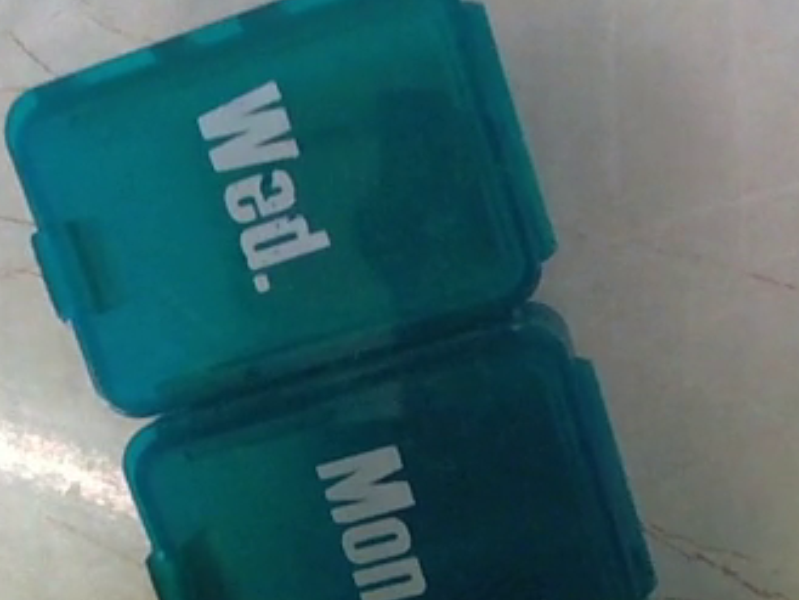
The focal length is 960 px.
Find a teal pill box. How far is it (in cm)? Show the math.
Location: (290, 190)
Endpoints: (39, 264), (515, 117)
Apparent size = sqrt((515 - 39)^2 + (264 - 117)^2) = 498 px
Physical size: about 4.1 cm
Depth = focal length * physical size / apparent size = 960 * 4.1 / 498 = 7.9 cm
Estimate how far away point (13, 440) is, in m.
0.105
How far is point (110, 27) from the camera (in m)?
0.097
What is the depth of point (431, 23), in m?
0.075
